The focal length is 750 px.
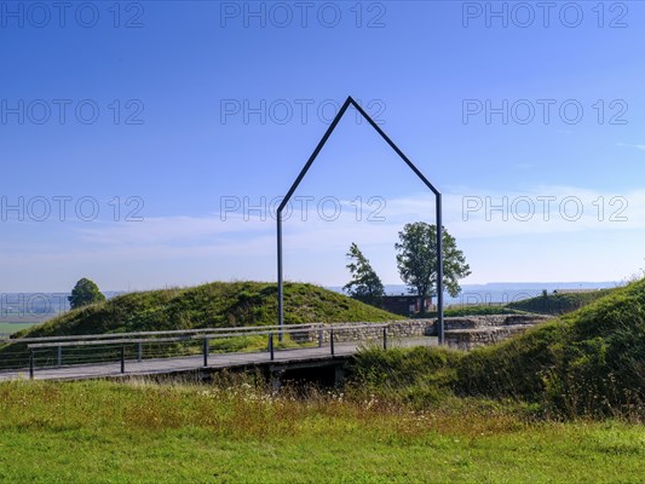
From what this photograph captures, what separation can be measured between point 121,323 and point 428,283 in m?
34.4

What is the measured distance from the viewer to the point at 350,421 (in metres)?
12.6

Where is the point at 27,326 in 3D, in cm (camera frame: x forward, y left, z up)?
(4590, 1794, -512)

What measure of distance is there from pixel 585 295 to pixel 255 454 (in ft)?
152

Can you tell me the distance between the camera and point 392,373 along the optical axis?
71.8 ft

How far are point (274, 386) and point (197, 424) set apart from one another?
916 centimetres

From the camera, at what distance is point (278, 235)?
28.9m

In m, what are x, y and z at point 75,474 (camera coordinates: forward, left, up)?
(9.08, 2.97, -2.81)

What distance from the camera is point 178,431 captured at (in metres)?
11.5

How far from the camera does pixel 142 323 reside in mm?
39215

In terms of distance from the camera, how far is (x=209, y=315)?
38.6 meters

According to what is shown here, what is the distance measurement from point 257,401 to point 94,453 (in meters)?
4.50

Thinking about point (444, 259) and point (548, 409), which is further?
point (444, 259)

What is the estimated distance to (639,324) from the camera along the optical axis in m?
19.2

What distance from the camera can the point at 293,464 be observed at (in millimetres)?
9502

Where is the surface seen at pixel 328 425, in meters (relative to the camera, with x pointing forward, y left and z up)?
(12.16, -0.10, -2.98)

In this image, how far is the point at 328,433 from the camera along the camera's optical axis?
1149 centimetres

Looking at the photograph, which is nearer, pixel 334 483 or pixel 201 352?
pixel 334 483

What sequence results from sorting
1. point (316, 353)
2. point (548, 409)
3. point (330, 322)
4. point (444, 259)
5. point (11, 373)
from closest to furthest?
point (548, 409) < point (11, 373) < point (316, 353) < point (330, 322) < point (444, 259)

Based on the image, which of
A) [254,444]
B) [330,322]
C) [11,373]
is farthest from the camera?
[330,322]

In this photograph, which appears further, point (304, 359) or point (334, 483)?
point (304, 359)

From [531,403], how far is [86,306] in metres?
31.7

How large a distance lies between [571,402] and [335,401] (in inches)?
224
